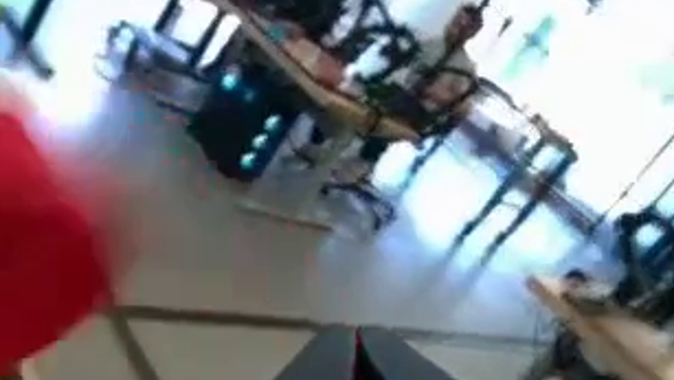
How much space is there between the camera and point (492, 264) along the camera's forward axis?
5248 mm

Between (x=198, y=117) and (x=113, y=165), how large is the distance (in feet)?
3.17

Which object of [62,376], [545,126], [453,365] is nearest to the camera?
[62,376]

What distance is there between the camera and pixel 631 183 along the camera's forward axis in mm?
5050

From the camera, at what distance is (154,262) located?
2.73 meters

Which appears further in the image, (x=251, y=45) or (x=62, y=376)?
(x=251, y=45)

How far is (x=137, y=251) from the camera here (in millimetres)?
2713

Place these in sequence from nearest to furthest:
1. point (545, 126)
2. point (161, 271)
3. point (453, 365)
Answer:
point (161, 271) < point (453, 365) < point (545, 126)

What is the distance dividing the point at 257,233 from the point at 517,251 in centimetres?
246.5

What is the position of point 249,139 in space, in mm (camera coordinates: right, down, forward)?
(-483, -270, 3924)

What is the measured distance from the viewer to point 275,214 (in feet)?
12.63

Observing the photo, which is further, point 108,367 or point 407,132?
point 407,132

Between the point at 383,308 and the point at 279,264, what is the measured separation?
24.64 inches

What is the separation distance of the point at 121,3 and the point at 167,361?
114.37 inches

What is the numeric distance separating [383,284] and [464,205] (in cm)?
163.3

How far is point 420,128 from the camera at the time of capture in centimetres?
407.9

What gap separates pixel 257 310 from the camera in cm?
286.8

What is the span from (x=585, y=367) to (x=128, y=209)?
74.68 inches

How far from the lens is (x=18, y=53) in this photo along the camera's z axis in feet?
11.90

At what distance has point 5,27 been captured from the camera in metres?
3.74

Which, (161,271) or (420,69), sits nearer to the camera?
(161,271)

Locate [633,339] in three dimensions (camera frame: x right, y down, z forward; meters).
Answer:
(0.954, 0.484, 2.318)

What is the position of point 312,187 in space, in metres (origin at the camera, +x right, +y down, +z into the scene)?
(-0.153, -0.007, 4.427)
